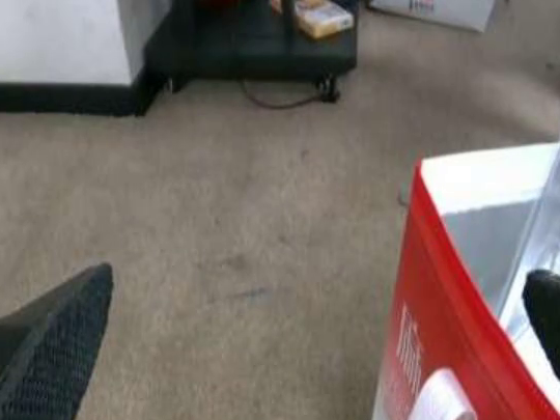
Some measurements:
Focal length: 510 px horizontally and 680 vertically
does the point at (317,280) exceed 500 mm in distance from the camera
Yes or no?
Yes
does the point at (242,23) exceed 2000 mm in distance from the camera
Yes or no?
No
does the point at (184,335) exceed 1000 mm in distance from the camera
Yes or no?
No
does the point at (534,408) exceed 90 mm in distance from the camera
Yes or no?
Yes
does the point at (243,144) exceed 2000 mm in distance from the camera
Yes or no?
No
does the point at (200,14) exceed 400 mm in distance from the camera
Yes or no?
Yes
